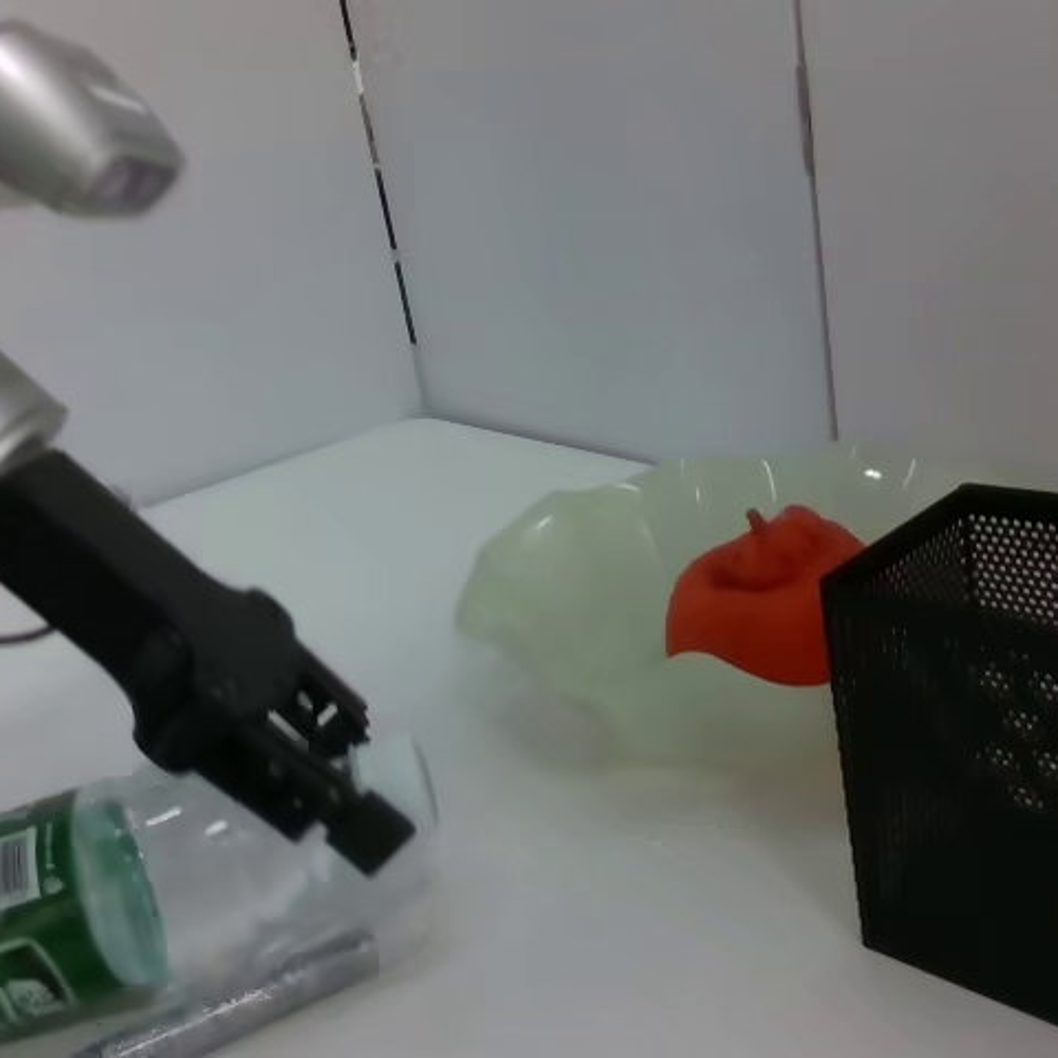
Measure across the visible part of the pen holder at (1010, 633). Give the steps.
Actual size ≈ 13.2 cm
Opposite edges: (1007, 490), (1007, 1001)
Size in the image = 1001 - 490 = 511 px
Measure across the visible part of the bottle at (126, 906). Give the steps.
Actual size ≈ 6.4 cm
Opposite edges: (89, 784), (158, 1008)
Size in the image = sqrt((158 - 89)^2 + (1008 - 784)^2) = 234 px
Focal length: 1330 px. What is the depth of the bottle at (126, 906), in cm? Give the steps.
Depth = focal length * actual size / size in the image = 1330 * 6.4 / 234 = 36.4 cm
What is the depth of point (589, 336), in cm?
80.2
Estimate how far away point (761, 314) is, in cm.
67.3
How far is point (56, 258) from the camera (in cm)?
83.7
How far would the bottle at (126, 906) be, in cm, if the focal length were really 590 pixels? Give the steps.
Depth = focal length * actual size / size in the image = 590 * 6.4 / 234 = 16.1 cm
